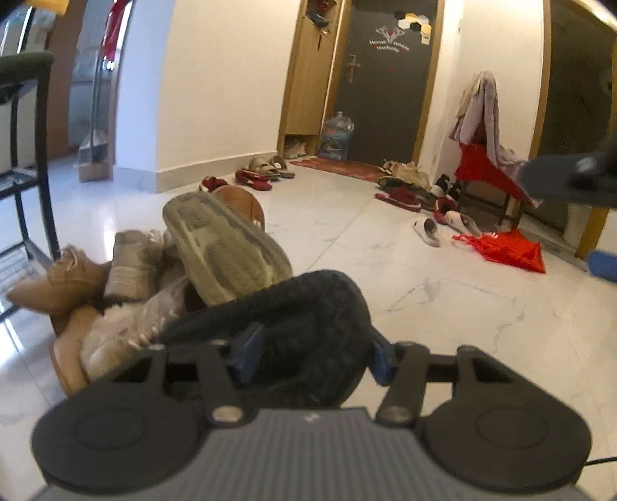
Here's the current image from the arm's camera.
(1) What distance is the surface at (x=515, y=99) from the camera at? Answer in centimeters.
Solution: 120.6 centimetres from the camera.
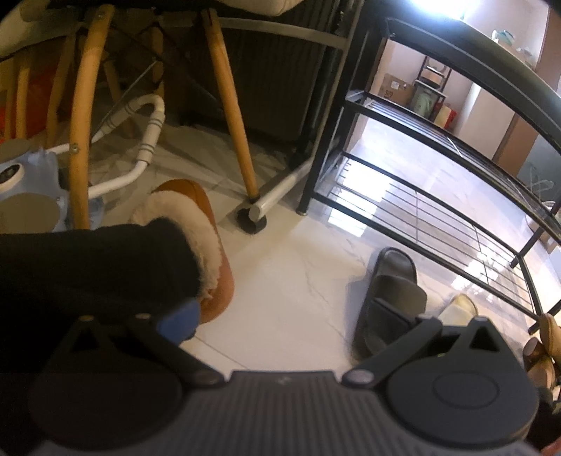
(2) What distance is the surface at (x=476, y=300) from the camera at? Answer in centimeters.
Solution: 49.5 centimetres from the camera.
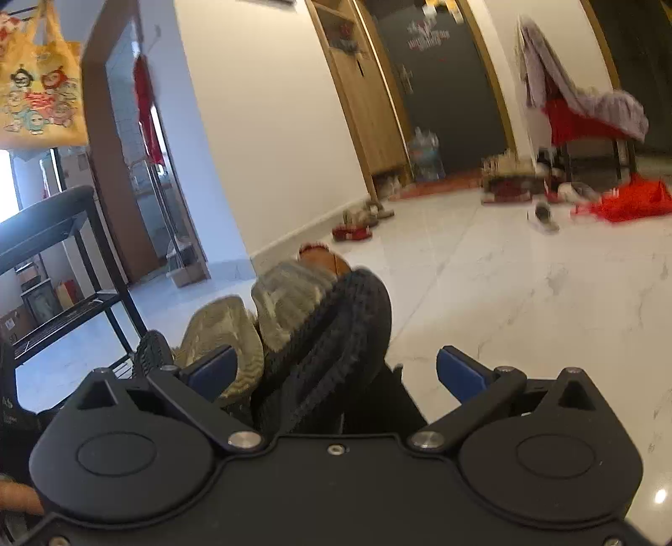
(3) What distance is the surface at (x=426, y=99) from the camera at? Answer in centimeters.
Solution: 237.4 centimetres from the camera.
